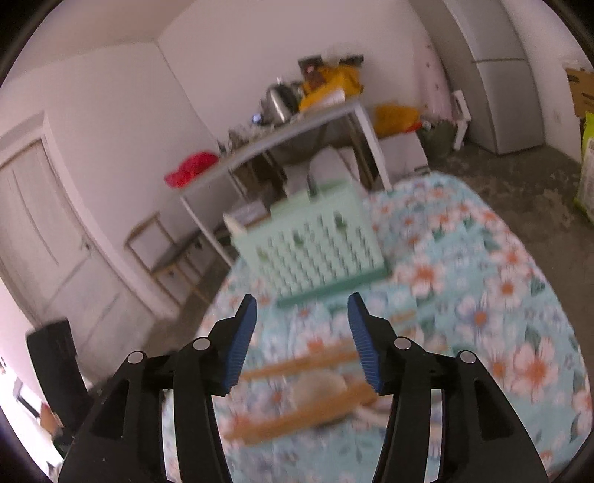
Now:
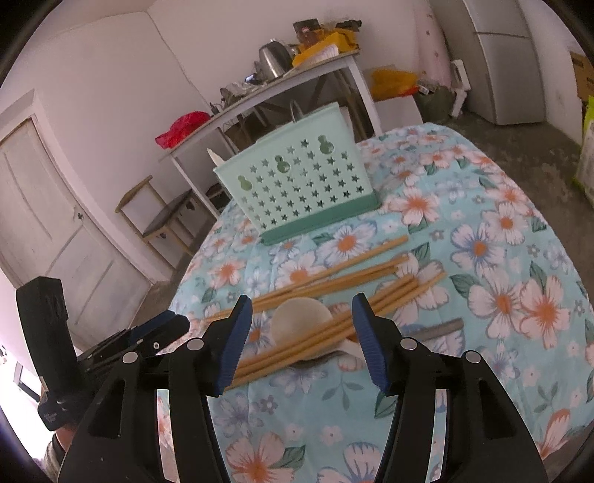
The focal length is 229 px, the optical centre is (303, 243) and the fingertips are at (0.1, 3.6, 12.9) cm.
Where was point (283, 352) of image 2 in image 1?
[303, 414]
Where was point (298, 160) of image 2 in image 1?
[313, 234]
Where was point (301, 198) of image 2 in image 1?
[316, 270]
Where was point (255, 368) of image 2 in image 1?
[278, 427]
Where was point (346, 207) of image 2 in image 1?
[358, 277]
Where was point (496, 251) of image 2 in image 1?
[495, 319]
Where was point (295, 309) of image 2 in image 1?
[313, 379]
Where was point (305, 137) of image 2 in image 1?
[321, 213]
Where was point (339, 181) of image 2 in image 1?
[353, 254]
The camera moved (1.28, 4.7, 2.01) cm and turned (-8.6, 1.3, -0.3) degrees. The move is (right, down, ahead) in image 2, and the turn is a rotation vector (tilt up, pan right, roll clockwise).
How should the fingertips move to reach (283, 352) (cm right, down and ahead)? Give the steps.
In image 1: (303, 414)
Lens distortion: too large to triangulate
Depth ≈ 17.8 cm
Right of the camera ≈ -1.7 cm
Down from the camera ≈ 9.2 cm
Offset = (right, down, depth) - fingertips = (-1.7, 9.2, 17.8) - (0.1, 3.6, 12.9) = (-1.8, 5.6, 4.9) cm
Between the fingers? no
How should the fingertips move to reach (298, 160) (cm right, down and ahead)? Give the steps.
In image 1: (313, 234)
Lens distortion: too large to triangulate
Depth ≈ 25.8 cm
Right of the camera ≈ -0.6 cm
Down from the camera ≈ -9.8 cm
Offset = (right, down, depth) - fingertips = (-0.6, -9.8, 25.8) - (0.1, 3.6, 12.9) = (-0.7, -13.4, 12.9) cm
Between the fingers? no
